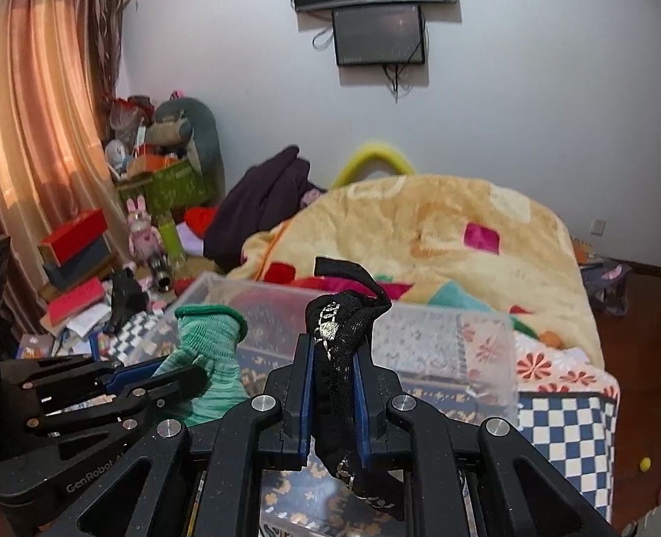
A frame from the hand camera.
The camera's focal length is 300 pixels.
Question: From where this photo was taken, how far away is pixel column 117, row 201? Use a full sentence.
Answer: The image puts pixel column 117, row 201 at a depth of 141.0 centimeters.

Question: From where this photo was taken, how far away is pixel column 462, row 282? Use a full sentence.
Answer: The image puts pixel column 462, row 282 at a depth of 48.3 centimeters.

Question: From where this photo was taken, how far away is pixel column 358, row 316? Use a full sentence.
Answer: The image puts pixel column 358, row 316 at a depth of 12.1 centimeters.

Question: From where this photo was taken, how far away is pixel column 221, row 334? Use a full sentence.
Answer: The image puts pixel column 221, row 334 at a depth of 19.0 centimeters.

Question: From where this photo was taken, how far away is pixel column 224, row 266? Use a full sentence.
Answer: The image puts pixel column 224, row 266 at a depth of 86.8 centimeters.

